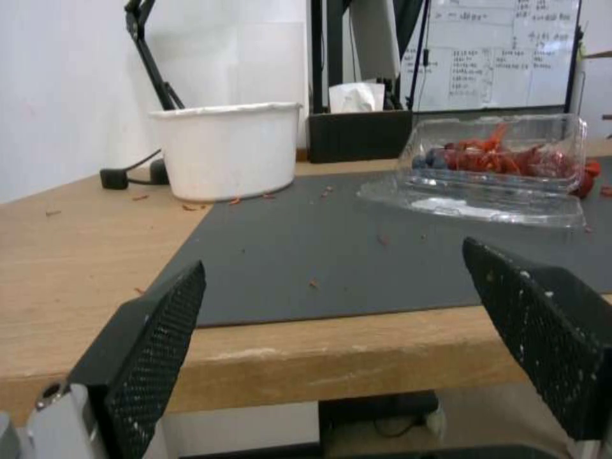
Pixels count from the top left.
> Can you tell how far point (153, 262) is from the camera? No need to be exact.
about 26 centimeters
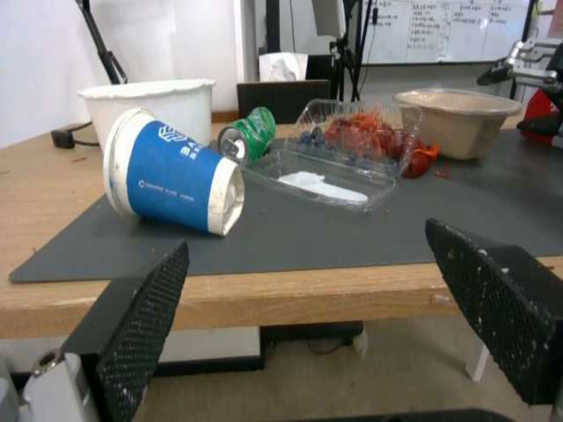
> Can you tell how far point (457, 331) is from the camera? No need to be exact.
about 126 centimeters
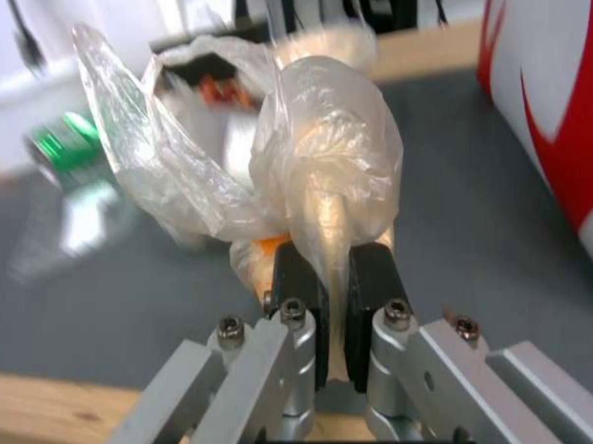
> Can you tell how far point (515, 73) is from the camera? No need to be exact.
about 23 centimeters
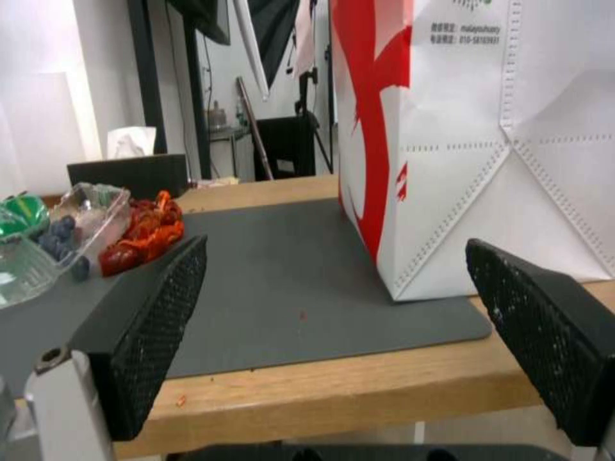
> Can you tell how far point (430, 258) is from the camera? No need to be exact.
about 25 centimeters
